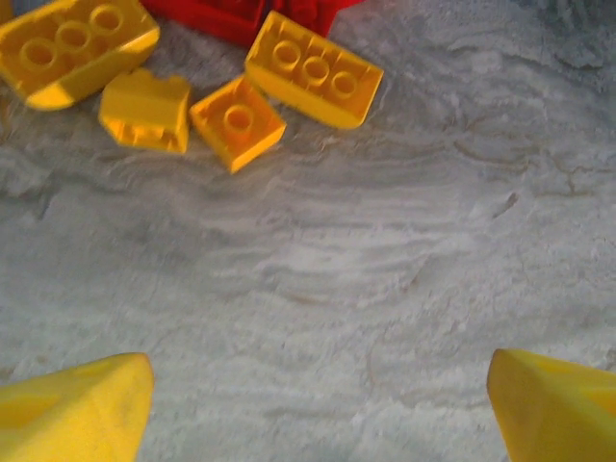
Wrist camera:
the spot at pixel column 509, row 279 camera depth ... 22.4 cm
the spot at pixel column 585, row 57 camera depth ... 25.7 cm
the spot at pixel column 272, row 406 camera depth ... 18.5 cm
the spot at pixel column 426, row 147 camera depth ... 22.1 cm
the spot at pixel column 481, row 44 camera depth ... 23.8 cm
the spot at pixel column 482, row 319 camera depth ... 21.7 cm
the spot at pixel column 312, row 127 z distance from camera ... 20.6 cm
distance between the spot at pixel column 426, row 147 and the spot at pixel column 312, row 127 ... 6.9 cm
